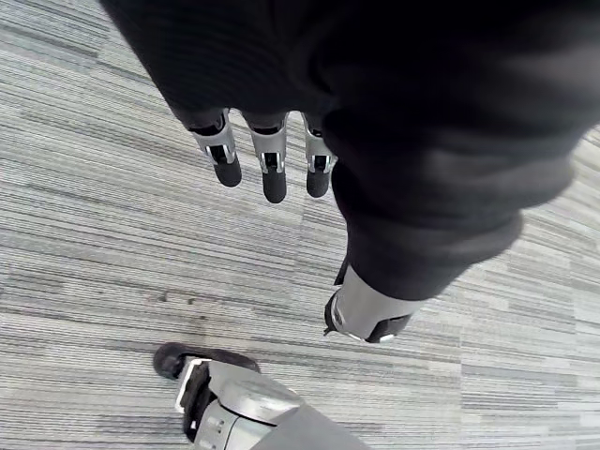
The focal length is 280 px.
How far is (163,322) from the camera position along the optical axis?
0.50 metres

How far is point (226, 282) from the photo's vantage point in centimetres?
54.2

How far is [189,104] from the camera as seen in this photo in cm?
9.2

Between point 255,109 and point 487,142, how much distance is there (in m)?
0.07

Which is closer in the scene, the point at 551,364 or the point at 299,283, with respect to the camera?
the point at 299,283

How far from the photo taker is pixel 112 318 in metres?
0.47

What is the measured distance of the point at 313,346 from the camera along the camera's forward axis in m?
0.58

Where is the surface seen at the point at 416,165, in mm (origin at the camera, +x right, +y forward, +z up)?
(23, 59, 15)

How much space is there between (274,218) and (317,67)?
537mm

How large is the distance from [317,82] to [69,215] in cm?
57.2

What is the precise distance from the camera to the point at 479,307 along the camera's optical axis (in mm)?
768

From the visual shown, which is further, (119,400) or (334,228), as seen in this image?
(334,228)

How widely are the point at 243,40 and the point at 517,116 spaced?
0.06 metres

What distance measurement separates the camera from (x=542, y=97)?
0.04 metres

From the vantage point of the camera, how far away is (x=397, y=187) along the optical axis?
64 mm

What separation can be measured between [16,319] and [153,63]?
57.0 cm

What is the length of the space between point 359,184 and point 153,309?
530 mm

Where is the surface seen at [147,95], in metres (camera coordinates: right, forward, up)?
(-0.310, 0.540, 0.271)

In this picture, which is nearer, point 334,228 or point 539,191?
point 539,191

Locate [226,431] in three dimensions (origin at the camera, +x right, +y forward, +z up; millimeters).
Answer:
(-80, 275, -191)

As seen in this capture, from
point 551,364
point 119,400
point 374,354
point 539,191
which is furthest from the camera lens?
point 551,364

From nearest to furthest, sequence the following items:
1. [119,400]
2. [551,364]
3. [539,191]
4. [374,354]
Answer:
[539,191] < [119,400] < [374,354] < [551,364]

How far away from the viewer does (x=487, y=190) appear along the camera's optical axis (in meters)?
0.06
